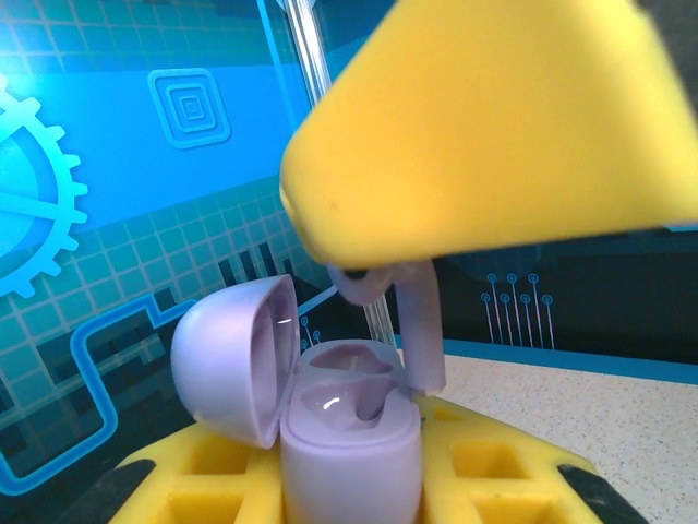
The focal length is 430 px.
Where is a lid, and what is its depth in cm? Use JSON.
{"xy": [236, 343], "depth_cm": 5.5}
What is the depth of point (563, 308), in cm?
71.5
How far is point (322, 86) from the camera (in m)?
0.819
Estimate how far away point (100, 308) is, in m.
0.546
